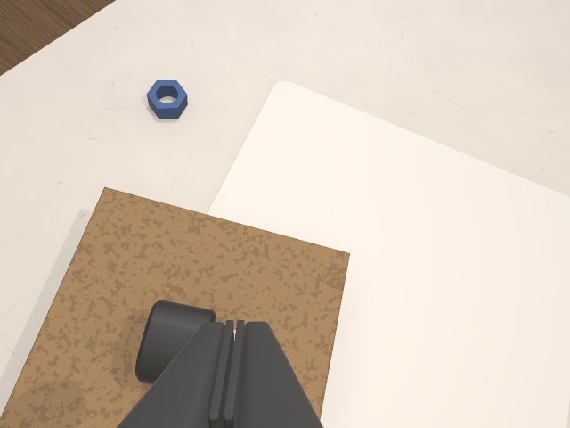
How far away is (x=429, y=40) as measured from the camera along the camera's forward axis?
0.44 m

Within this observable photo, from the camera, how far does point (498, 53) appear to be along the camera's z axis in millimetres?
446

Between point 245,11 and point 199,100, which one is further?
point 245,11

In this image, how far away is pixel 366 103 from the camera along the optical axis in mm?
400

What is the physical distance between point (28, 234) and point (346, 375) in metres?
0.23

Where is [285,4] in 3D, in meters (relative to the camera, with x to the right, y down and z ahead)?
(0.000, -0.189, 0.433)

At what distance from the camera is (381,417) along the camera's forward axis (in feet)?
0.98

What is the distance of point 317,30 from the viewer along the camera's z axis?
1.397ft

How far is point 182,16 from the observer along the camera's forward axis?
0.41 m

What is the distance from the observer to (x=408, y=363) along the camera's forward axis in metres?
0.31

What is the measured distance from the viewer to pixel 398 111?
0.40m

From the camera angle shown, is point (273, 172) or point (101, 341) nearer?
point (101, 341)

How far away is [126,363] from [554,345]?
284 millimetres

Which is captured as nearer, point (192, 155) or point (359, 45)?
point (192, 155)

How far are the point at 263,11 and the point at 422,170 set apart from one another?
20.0 cm

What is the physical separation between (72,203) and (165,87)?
0.363ft

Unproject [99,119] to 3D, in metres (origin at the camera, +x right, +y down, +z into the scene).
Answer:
(-0.139, -0.071, 0.358)
